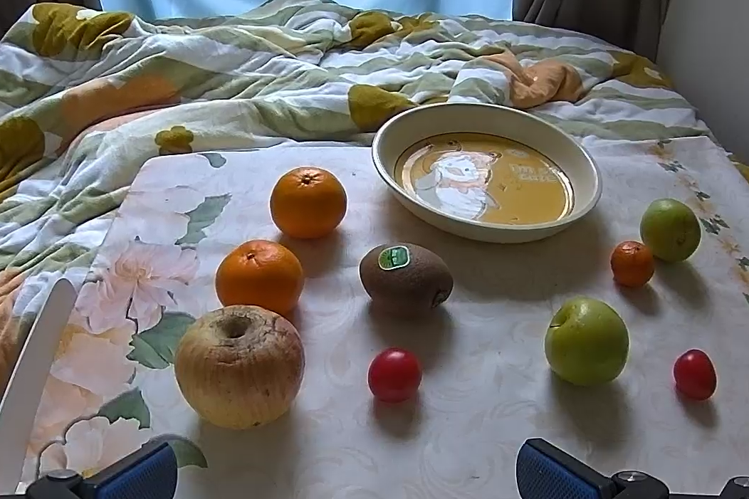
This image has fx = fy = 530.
**Question:** From this vantage point, how far off is the kiwi?
**Answer:** Its depth is about 33.0 cm.

**Question:** Would you mind estimating how wide the kiwi is?
**Answer:** That'd be about 5.1 cm.

**Question:** Estimate the camera's range to the cream plate.
**Answer:** The cream plate sits about 44.0 cm away.

